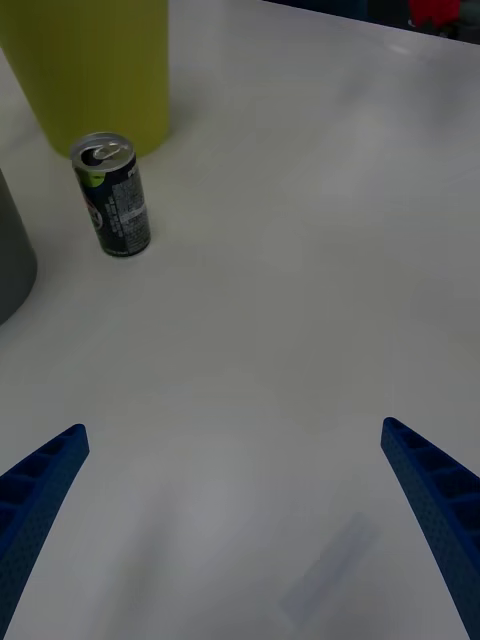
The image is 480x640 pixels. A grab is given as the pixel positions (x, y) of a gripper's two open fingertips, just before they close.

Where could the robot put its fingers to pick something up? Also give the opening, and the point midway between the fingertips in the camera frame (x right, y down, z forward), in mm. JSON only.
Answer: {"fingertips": [[67, 189], [151, 173]], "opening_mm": 73, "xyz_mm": [-112, -124, 343]}

